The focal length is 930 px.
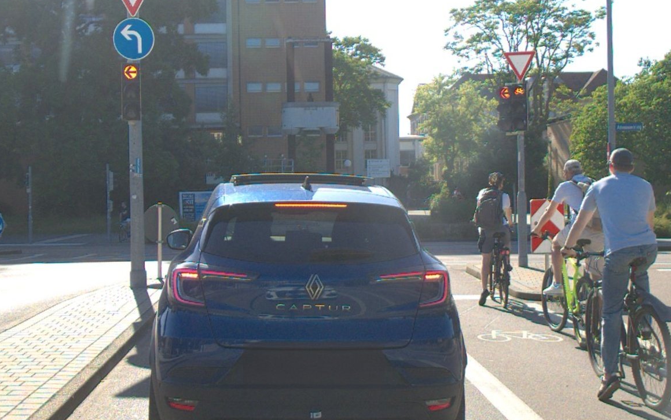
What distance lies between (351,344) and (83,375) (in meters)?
3.11

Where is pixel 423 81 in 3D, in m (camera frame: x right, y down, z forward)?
(7.35, -10.26, 78.41)

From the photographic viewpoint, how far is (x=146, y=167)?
2078 inches

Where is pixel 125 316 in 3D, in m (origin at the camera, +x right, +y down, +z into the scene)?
(-2.37, 1.14, 10.52)

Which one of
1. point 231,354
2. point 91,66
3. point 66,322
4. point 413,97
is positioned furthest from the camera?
point 413,97

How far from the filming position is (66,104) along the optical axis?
5476 centimetres

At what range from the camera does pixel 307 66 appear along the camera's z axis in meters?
79.5

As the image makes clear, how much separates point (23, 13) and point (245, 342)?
47817 millimetres

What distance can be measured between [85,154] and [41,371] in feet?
146

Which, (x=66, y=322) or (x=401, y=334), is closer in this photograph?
(x=401, y=334)

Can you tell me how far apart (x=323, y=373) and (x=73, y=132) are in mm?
47965

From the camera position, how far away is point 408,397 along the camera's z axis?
485 cm

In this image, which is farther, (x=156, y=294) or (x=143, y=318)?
(x=156, y=294)

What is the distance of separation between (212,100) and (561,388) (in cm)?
7330

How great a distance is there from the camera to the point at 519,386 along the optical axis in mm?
7590

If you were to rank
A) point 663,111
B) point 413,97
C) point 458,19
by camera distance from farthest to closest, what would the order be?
point 413,97 → point 458,19 → point 663,111

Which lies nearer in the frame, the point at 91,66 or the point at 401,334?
the point at 401,334

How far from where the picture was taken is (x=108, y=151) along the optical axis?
51198 millimetres

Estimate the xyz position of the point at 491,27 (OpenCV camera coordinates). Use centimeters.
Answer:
(1175, -1309, 7060)

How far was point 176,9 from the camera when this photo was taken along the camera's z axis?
5372 centimetres

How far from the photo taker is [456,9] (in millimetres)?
68716

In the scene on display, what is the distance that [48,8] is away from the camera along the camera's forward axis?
4990 cm

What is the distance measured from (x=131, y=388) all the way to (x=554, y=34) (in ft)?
200
